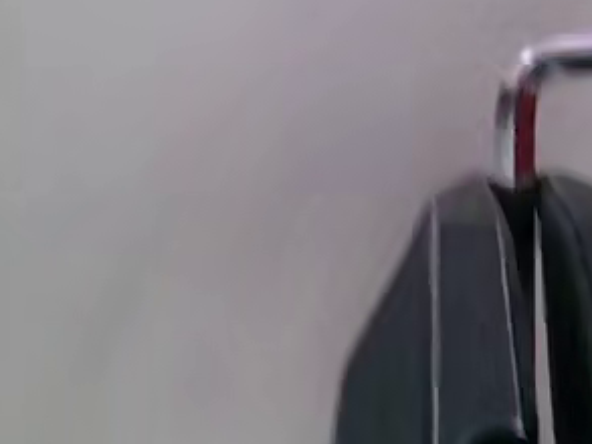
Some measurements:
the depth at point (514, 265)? 72 mm
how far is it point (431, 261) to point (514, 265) 8 mm
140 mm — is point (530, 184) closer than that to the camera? yes
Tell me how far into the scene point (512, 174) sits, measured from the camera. 91 mm
